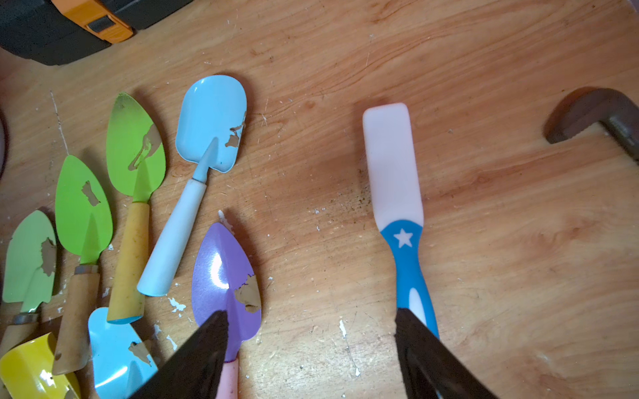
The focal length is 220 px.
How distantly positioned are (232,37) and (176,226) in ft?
0.63

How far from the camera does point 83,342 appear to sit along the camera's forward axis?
21.4 cm

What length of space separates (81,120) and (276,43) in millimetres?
252

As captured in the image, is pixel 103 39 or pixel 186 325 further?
pixel 103 39

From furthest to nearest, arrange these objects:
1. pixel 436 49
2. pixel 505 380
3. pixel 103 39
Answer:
pixel 103 39 > pixel 436 49 > pixel 505 380

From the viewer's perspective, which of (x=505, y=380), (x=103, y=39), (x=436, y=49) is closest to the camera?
(x=505, y=380)

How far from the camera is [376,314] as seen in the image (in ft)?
0.62

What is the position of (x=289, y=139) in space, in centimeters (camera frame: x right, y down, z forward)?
(-2.3, -5.0, 21.8)

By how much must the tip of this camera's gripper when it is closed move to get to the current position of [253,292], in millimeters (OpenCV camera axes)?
(-53, 30, 102)

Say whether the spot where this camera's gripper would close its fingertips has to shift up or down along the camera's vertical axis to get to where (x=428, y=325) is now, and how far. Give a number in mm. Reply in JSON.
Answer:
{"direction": "down", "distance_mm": 27}

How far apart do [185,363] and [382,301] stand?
0.16 meters

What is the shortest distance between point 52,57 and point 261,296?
1.182 feet

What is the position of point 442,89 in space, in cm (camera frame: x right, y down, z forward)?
(11.4, -8.6, 19.6)

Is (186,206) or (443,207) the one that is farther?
(186,206)

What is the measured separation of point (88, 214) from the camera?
0.817ft

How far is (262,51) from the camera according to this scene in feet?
0.76

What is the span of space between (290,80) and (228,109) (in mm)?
67

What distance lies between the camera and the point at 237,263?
0.665 ft

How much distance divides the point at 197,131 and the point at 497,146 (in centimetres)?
27.4

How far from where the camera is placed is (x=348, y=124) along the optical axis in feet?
0.69

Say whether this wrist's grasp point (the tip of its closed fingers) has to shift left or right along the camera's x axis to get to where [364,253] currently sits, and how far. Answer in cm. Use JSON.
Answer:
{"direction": "right", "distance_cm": 4.5}

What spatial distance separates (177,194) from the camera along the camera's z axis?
9.25 inches

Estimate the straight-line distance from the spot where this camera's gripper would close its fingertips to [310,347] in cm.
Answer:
12.5

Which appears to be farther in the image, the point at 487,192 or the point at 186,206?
the point at 186,206

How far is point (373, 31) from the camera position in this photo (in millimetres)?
212

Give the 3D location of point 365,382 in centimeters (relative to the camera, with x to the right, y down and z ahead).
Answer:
(4.4, 14.5, 18.5)

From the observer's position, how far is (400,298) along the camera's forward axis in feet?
0.49
